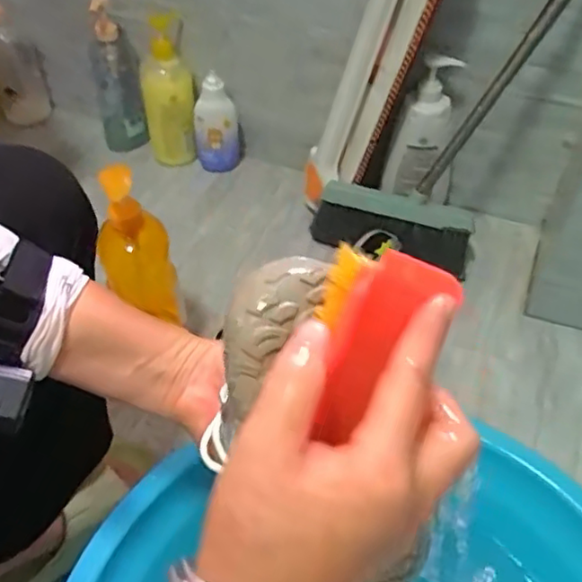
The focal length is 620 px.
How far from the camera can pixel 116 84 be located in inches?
42.86

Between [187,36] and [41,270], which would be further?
[187,36]

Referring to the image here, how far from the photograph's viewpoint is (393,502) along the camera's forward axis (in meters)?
0.22

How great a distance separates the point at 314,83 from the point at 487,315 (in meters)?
0.45

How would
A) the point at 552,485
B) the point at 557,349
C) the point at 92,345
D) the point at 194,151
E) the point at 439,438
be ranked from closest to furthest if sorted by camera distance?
the point at 439,438 → the point at 92,345 → the point at 552,485 → the point at 557,349 → the point at 194,151

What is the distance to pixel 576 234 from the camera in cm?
77.2

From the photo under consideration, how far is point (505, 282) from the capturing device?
2.986ft

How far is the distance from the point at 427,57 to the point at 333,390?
714 mm

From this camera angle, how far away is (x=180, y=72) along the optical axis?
103.9 cm

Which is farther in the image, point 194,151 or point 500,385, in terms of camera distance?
point 194,151

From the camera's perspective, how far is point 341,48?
0.93 m

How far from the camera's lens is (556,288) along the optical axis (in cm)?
83.2

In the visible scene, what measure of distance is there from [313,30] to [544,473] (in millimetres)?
708

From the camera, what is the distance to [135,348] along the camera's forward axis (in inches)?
15.65

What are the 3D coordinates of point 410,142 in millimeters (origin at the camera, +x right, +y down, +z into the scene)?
(180, -223, 924)

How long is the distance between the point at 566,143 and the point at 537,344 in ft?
0.99

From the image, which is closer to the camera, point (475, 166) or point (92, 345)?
point (92, 345)

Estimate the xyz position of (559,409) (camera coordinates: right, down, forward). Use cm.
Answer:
(34.8, 15.3, 79.6)

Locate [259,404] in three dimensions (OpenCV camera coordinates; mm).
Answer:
(-12, 42, 230)

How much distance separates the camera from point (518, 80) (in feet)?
2.83

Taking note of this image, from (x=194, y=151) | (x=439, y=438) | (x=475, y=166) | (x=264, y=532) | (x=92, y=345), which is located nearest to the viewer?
(x=264, y=532)

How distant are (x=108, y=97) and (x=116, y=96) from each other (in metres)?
0.02
